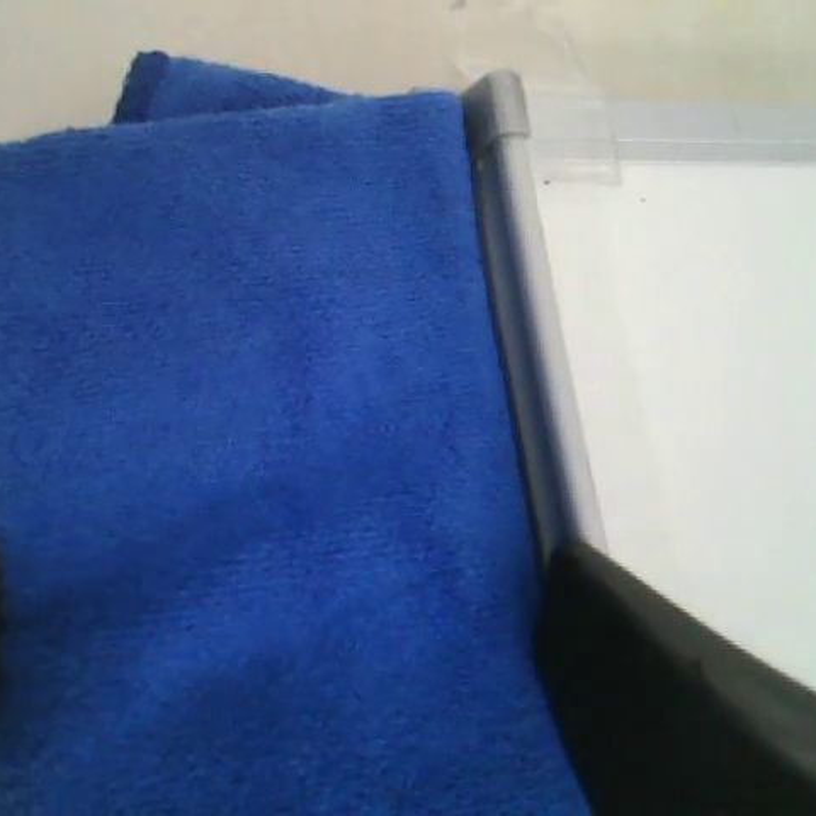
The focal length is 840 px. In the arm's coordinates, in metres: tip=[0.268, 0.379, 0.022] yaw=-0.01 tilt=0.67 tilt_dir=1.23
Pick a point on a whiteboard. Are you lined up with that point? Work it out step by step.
Whiteboard: pixel (701, 340)
Going straight down, the gripper lands at: (285, 597)
Gap right in the image: about 0.093 m
Gap up in the image: about 0.053 m
Image right, in the arm's axes = (cos(yaw), sin(yaw)) = (cos(-0.01), sin(-0.01)) = (1.000, -0.010)
Image up, in the arm's axes = (-sin(yaw), cos(yaw)) = (0.010, 1.000)
Move = gap right * image right + gap up * image up = 0.093 * (1.000, -0.010) + 0.053 * (0.010, 1.000) = (0.094, 0.052) m
New position = tip + move = (0.268, 0.379) + (0.094, 0.052) = (0.362, 0.431) m
Distance to move = sqrt(0.094^2 + 0.052^2) = 0.107 m
Lined up (within 0.02 m)? 0.107 >= 0.02, so no
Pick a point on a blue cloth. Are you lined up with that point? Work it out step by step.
Blue cloth: pixel (243, 427)
Going straight down, the gripper lands at: (285, 597)
Gap right in the image: about -0.008 m
Gap up in the image: about 0.023 m
Image right, in the arm's axes = (cos(yaw), sin(yaw)) = (cos(-0.01), sin(-0.01)) = (1.000, -0.010)
Image up, in the arm's axes = (-sin(yaw), cos(yaw)) = (0.010, 1.000)
Move = gap right * image right + gap up * image up = -0.008 * (1.000, -0.010) + 0.023 * (0.010, 1.000) = (-0.008, 0.023) m
New position = tip + move = (0.268, 0.379) + (-0.008, 0.023) = (0.260, 0.402) m
Distance to move = sqrt((-0.008)^2 + 0.023^2) = 0.024 m
Lined up (within 0.02 m)? 0.024 >= 0.02, so no
